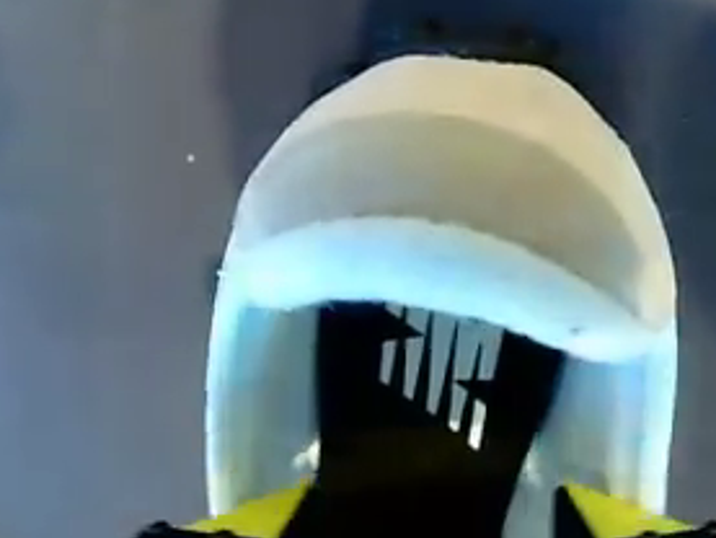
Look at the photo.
Which is closer to where the photo was taken from, the spot at pixel [373, 469] or the dark table located at [9, 164]? Answer in a sentence.
Of the spot at pixel [373, 469] and the dark table located at [9, 164], the shallower in depth is the spot at pixel [373, 469].
What's nearer the camera in this picture, the spot at pixel [236, 122] or the spot at pixel [169, 363]? Answer in a sentence.
Comparing the spot at pixel [236, 122] with the spot at pixel [169, 363], the nearer to the camera is the spot at pixel [236, 122].
ok so the spot at pixel [407, 443] and the spot at pixel [112, 482], which one is further away from the camera in this shot
Answer in a sentence.
Between the spot at pixel [407, 443] and the spot at pixel [112, 482], the greater distance from the camera belongs to the spot at pixel [112, 482].
The spot at pixel [688, 99] is how far from the camera, in metres? Answer in a sentence.
From the lens, the spot at pixel [688, 99] is about 0.138 m away.
